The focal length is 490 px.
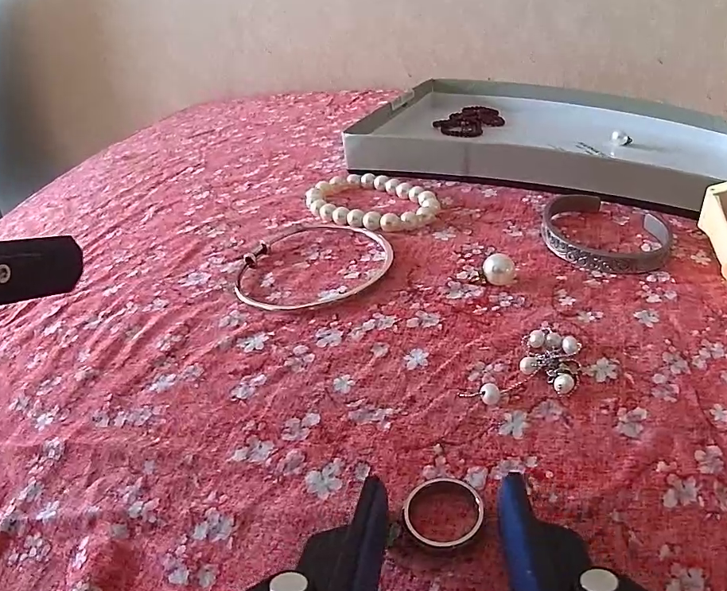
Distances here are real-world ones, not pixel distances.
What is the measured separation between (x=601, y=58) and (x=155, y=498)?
1.720 feet

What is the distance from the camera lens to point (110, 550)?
0.120 m

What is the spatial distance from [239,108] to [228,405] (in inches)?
19.04

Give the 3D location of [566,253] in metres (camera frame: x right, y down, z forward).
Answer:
(0.089, -0.021, 0.205)

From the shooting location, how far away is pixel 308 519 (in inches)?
4.83

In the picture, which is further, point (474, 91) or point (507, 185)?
point (474, 91)

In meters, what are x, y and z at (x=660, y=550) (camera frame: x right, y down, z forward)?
(0.075, 0.064, 0.096)

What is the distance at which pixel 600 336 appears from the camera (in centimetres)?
16.4

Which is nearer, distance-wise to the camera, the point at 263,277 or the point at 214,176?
the point at 263,277

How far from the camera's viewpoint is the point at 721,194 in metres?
0.191

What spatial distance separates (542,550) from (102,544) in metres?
0.127

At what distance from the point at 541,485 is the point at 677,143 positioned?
34.8 cm

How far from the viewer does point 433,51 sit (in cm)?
48.9

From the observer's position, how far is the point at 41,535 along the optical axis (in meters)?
0.125

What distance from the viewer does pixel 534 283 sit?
7.64 inches

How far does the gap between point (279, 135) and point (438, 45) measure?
210 millimetres

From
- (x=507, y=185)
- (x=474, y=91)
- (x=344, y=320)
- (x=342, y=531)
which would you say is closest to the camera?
(x=342, y=531)

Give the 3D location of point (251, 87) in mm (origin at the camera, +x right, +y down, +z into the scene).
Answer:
(-149, -267, 579)

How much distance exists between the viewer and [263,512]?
126 mm

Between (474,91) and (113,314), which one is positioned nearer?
(113,314)

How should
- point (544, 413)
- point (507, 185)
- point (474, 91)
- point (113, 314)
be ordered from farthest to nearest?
1. point (474, 91)
2. point (507, 185)
3. point (113, 314)
4. point (544, 413)

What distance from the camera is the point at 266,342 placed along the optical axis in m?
0.186
